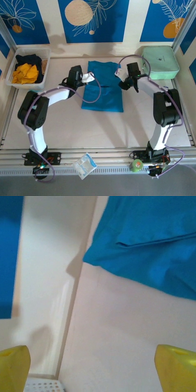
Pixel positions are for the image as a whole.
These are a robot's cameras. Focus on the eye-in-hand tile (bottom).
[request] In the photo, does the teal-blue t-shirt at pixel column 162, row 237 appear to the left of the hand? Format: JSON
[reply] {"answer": false}
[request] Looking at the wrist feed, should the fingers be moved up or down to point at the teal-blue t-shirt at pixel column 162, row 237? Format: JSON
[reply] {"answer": "up"}
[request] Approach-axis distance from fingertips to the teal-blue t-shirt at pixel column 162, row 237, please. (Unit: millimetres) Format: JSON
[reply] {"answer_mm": 112}
